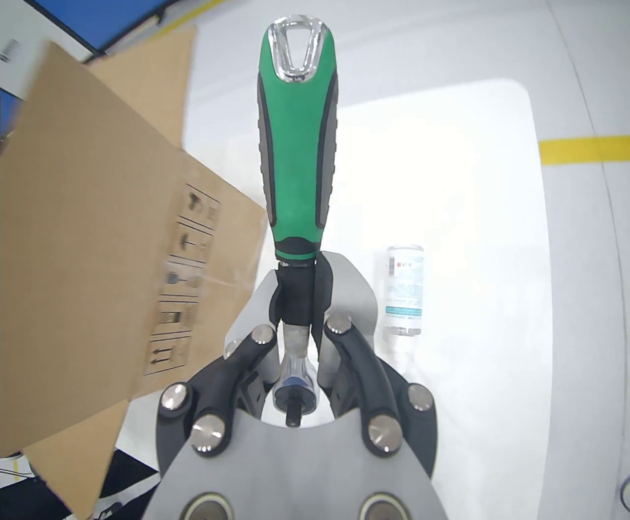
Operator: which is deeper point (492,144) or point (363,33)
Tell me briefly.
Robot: Seen from the camera, of point (492,144) and point (363,33) the further one is point (363,33).
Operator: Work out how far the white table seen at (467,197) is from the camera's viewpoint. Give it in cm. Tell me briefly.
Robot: The depth of the white table seen at (467,197) is 27.3 cm.
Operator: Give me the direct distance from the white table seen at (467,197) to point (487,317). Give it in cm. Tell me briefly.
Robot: From the white table seen at (467,197) to point (487,317) it is 13.5 cm.
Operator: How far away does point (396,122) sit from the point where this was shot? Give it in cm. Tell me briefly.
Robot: The range from the camera to point (396,122) is 31.9 cm.
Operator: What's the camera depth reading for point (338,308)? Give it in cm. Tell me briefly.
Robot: Point (338,308) appears at a camera distance of 9.2 cm.
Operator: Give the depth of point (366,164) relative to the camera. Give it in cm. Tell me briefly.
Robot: From where the picture was taken, point (366,164) is about 32.3 cm away.
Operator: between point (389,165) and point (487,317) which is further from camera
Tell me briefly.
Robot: For point (389,165) versus point (487,317), the deeper object is point (389,165).
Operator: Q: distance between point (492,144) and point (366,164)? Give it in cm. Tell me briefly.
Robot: The distance of point (492,144) from point (366,164) is about 14.9 cm.
